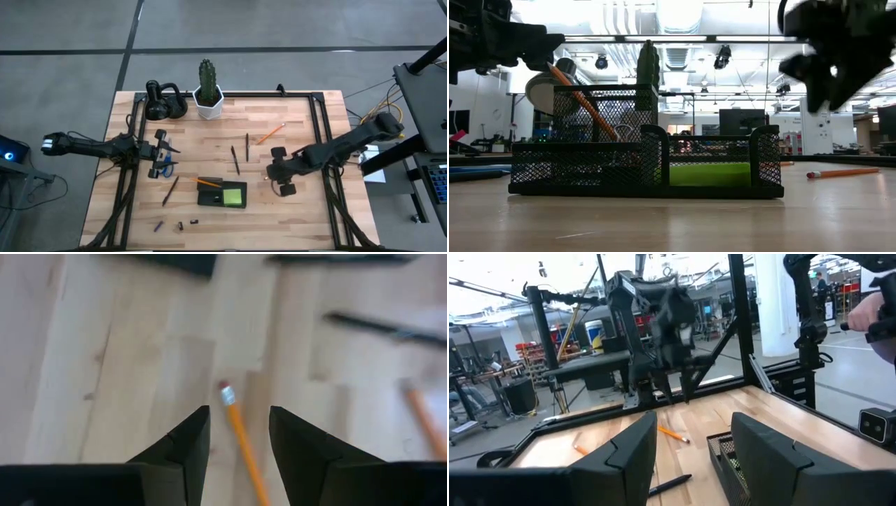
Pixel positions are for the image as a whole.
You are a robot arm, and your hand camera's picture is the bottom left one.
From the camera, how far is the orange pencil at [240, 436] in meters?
about 0.194 m
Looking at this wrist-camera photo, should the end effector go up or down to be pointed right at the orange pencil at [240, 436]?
down
